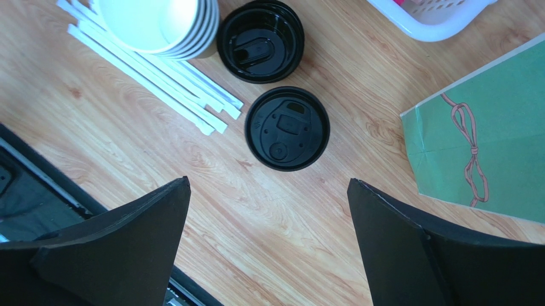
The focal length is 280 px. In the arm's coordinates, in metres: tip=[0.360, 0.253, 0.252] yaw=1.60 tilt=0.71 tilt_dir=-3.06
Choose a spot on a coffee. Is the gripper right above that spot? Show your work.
Coffee: pixel (287, 128)
Spot straight below the gripper: (275, 146)
Offset right in the picture ≈ 0.013 m
Offset up in the picture ≈ 0.020 m
Picture right, in the arm's axes = (cos(yaw), sin(yaw)) = (cos(1.60), sin(1.60)) = (-0.029, 1.000)
Picture up, in the arm's axes = (-sin(yaw), cos(yaw)) = (-1.000, -0.029)
Move = offset right × picture right + offset up × picture up = 0.013 × (-0.029, 1.000) + 0.020 × (-1.000, -0.029) = (-0.020, 0.012) m
Target = tip + move = (0.360, 0.253) + (-0.020, 0.012) = (0.340, 0.265) m
Length of the move = √((-0.020)² + 0.012²) = 0.023 m
Lined up (within 0.02 m)? 0.023 ≥ 0.02, so no
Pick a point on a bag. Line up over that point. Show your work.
Bag: pixel (486, 134)
Spot straight below the gripper: (275, 146)
Offset right in the picture ≈ 0.164 m
Offset up in the picture ≈ 0.019 m
Picture right, in the arm's axes = (cos(yaw), sin(yaw)) = (cos(1.60), sin(1.60)) = (-0.029, 1.000)
Picture up, in the arm's axes = (-sin(yaw), cos(yaw)) = (-1.000, -0.029)
Move = offset right × picture right + offset up × picture up = 0.164 × (-0.029, 1.000) + 0.019 × (-1.000, -0.029) = (-0.024, 0.163) m
Target = tip + move = (0.360, 0.253) + (-0.024, 0.163) = (0.336, 0.416) m
Length of the move = √((-0.024)² + 0.163²) = 0.165 m
Lined up before moving (within 0.02 m)? 0.165 ≥ 0.02, so no
